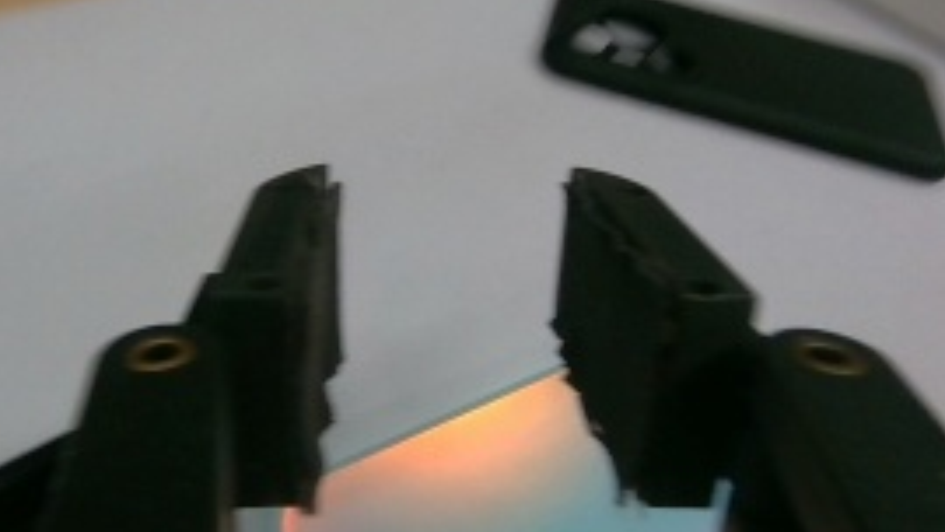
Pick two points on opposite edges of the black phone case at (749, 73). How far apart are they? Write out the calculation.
Actual size ≈ 16.0 cm
Edges: (555, 18), (942, 129)
Size in pixels = √((942 − 555)² + (129 − 18)²) = 403 px
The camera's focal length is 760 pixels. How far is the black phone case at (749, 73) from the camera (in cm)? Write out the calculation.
Distance from the camera = focal length × actual size ÷ size in pixels = 760 × 16.0 ÷ 403 = 30.2 cm
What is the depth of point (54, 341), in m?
0.203
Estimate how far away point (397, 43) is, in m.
0.314
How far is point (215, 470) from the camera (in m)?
0.058
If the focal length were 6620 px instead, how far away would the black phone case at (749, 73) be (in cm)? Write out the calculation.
Distance from the camera = focal length × actual size ÷ size in pixels = 6620 × 16.0 ÷ 403 = 262.8 cm
